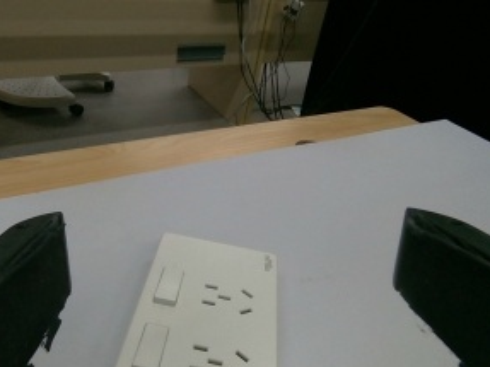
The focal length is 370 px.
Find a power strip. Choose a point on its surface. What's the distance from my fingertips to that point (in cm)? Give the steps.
Where the fingertips would meet: pixel (227, 226), depth ≈ 11.2 cm
Power strip: pixel (197, 361), depth ≈ 19.7 cm
Ahead = object depth − fingertip depth = 19.7 − 11.2 = 8.5 cm
Right of the fingertips ≈ -0.8 cm
Down from the fingertips ≈ 7.7 cm
Straight-line distance = √(ahead² + right² + down²) = √(8.5² + (-0.8)² + 7.7²) = 11.5 cm
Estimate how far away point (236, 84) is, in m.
1.73
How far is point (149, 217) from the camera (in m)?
0.32
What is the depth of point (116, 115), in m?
1.81
